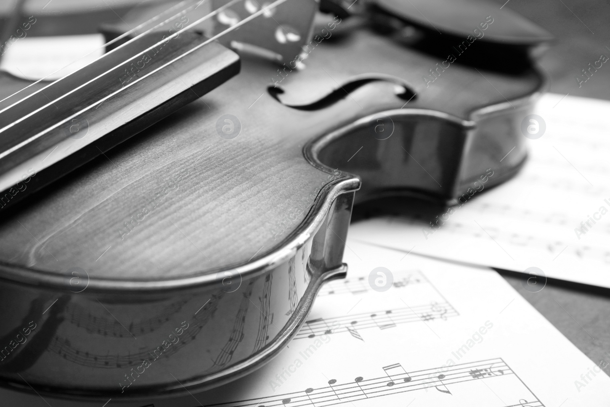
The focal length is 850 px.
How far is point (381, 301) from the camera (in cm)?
31.1
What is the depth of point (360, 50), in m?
0.38
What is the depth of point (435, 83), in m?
0.36
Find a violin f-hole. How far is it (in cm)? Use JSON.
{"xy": [346, 90], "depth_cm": 33.6}
